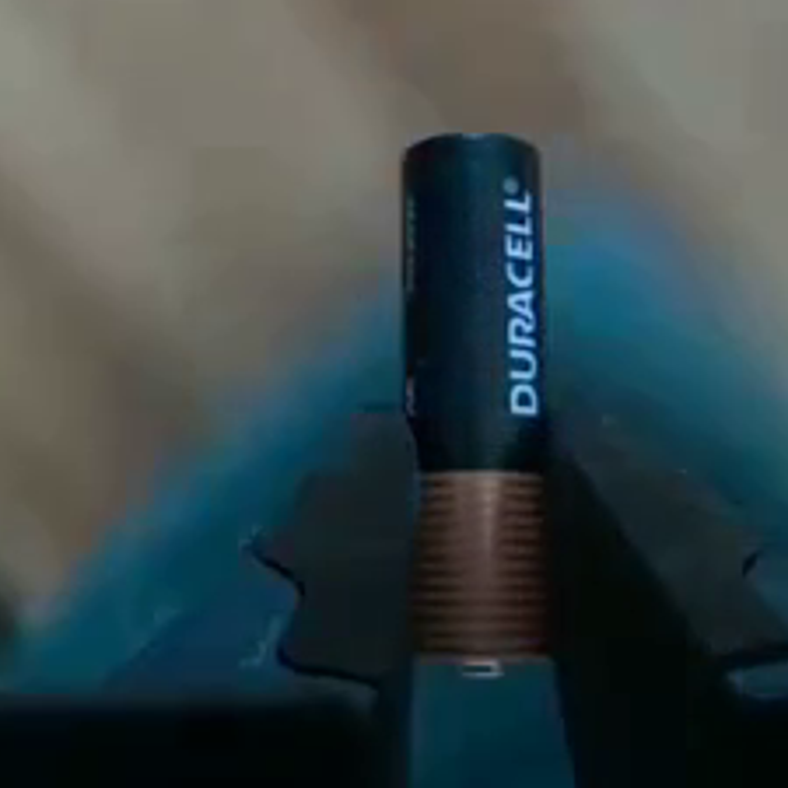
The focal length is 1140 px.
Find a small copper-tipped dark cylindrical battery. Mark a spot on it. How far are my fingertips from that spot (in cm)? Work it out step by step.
Where the fingertips would meet: at (482, 451), depth ~ 10.9 cm
Small copper-tipped dark cylindrical battery: at (471, 173), depth ~ 11.0 cm
Forward = object depth - fingertip depth = 11.0 - 10.9 = 0.1 cm
Right of the fingertips ~ -0.1 cm
Down from the fingertips ~ -2.7 cm
Straight-line distance = sqrt(forward**2 + right**2 + down**2) = sqrt(0.1**2 + (-0.1)**2 + (-2.7)**2) = 2.7 cm
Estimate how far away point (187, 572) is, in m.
0.237
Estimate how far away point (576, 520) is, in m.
0.084
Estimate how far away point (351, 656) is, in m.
0.062
